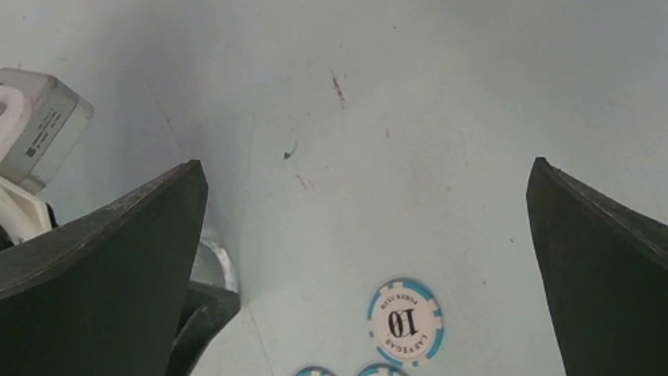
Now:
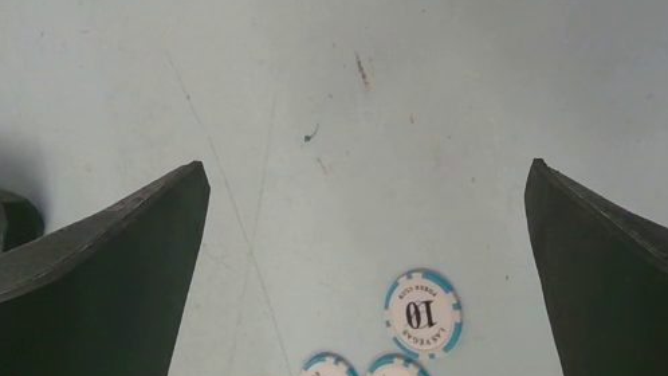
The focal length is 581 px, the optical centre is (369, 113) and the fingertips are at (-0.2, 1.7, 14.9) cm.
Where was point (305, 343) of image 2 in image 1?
[290, 357]
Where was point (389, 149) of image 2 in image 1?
[367, 163]
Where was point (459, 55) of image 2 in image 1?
[430, 69]
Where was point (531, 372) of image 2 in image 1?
[512, 374]
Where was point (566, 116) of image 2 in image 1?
[534, 124]
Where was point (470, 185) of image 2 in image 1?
[445, 195]
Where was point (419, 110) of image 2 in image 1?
[394, 124]
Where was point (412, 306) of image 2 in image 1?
[395, 315]
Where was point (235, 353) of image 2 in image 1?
[221, 373]
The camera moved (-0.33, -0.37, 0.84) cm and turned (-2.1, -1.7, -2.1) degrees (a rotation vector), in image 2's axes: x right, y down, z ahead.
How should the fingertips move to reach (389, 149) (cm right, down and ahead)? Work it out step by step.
In image 1: (367, 163)
Lens distortion: small
With the camera's turn undone = (367, 163) rotated by (2.1, 1.7, 2.1) degrees = (383, 142)
Parallax in y = 142 - 149 = -7 px, too small to triangulate
Depth by eye ≈ 29.7 cm
Right of the camera = (x - centre x) · depth / focal length = (389 - 369) · 29.7 / 581 = 1.0 cm
Down from the camera = (y - centre y) · depth / focal length = (149 - 113) · 29.7 / 581 = 1.8 cm
From the fingertips = (right, down, depth) - fingertips = (1.0, 1.8, 29.7) - (-0.2, 1.7, 14.9) = (1.2, 0.1, 14.8) cm
Would the fingertips close on that exact spot? no
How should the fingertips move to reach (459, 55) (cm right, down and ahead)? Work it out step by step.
In image 1: (430, 69)
Lens distortion: small
With the camera's turn undone = (430, 69) rotated by (2.1, 1.7, 2.1) degrees = (450, 50)
Parallax in x = 450 - 459 = -9 px, too small to triangulate
Depth by eye ≈ 28.2 cm
Right of the camera = (x - centre x) · depth / focal length = (459 - 369) · 28.2 / 581 = 4.4 cm
Down from the camera = (y - centre y) · depth / focal length = (55 - 113) · 28.2 / 581 = -2.8 cm
From the fingertips = (right, down, depth) - fingertips = (4.4, -2.8, 28.2) - (-0.2, 1.7, 14.9) = (4.6, -4.5, 13.3) cm
Would the fingertips close on that exact spot? no
